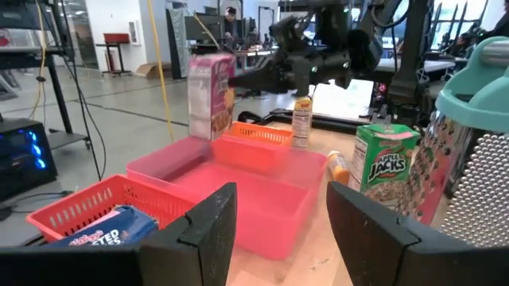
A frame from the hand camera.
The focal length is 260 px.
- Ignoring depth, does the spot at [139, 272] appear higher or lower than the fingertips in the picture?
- lower
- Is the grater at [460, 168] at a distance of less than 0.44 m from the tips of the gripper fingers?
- yes
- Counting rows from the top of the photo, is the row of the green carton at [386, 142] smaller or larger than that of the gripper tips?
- smaller
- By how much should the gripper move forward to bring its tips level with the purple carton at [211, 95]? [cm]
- 25.8 cm
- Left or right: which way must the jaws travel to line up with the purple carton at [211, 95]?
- left
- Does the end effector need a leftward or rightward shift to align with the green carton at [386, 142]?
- right
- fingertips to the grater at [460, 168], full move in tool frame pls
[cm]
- right by 16.1 cm, then down by 3.6 cm, then forward by 9.9 cm
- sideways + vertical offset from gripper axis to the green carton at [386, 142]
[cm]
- right by 16.6 cm, then down by 6.1 cm
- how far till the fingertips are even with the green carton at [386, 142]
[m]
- 0.236 m
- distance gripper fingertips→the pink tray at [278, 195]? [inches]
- 12.5 in
